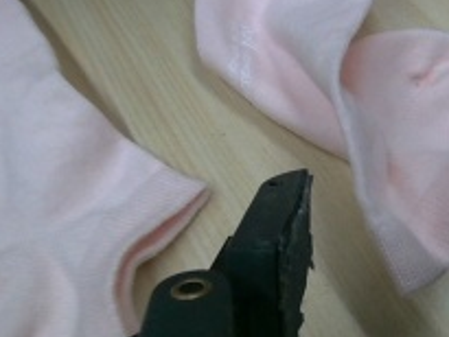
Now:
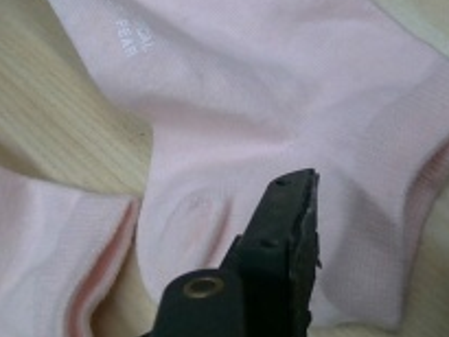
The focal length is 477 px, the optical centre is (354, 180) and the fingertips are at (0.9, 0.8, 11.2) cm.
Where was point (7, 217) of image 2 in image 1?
[94, 161]
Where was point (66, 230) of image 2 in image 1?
[141, 190]
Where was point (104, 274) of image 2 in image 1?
[161, 238]
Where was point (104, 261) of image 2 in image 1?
[165, 227]
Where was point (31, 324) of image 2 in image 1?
[82, 256]
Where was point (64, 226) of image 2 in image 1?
[140, 186]
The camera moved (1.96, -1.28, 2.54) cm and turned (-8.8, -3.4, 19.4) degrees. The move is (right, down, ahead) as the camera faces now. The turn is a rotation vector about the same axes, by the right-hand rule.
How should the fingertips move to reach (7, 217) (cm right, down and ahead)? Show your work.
In image 1: (94, 161)
Lens distortion: small
With the camera's turn undone = (94, 161) rotated by (8.8, 3.4, -19.4) degrees = (124, 171)
Disparity in x = 124 − 7 = 117 px
Pixels from centre = 124 − 354 = -230 px
Depth = (focal length × move right − pixels from centre × move ahead) ÷ disparity = (477 × 1.96 − (-230) × 2.54) ÷ 117 = (934.92 − (-584.2)) ÷ 117 = 1519.12 ÷ 117 = 13.0 cm
Right of the camera = (x − centre x) × depth ÷ focal length = (7 − 354) × 13.0 ÷ 477 = -9.5 cm
Down from the camera = (y − centre y) × depth ÷ focal length = (217 − 180) × 13.0 ÷ 477 = 1.0 cm
From the fingertips = (right, down, depth) − fingertips = (-9.5, 1.0, 13.0) − (0.9, 0.8, 11.2) = (-10.4, 0.2, 1.8) cm
Between the fingers? no
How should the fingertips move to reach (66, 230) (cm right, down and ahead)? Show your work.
In image 1: (141, 190)
Lens distortion: small
With the camera's turn undone = (141, 190) rotated by (8.8, 3.4, -19.4) degrees = (177, 182)
Disparity in x = 177 − 66 = 111 px
Pixels from centre = 177 − 354 = -177 px
Depth = (focal length × move right − pixels from centre × move ahead) ÷ disparity = (477 × 1.96 − (-177) × 2.54) ÷ 111 = (934.92 − (-449.58)) ÷ 111 = 1384.5 ÷ 111 = 12.5 cm
Right of the camera = (x − centre x) × depth ÷ focal length = (66 − 354) × 12.5 ÷ 477 = -7.5 cm
Down from the camera = (y − centre y) × depth ÷ focal length = (230 − 180) × 12.5 ÷ 477 = 1.3 cm
From the fingertips = (right, down, depth) − fingertips = (-7.5, 1.3, 12.5) − (0.9, 0.8, 11.2) = (-8.4, 0.5, 1.3) cm
Between the fingers? no
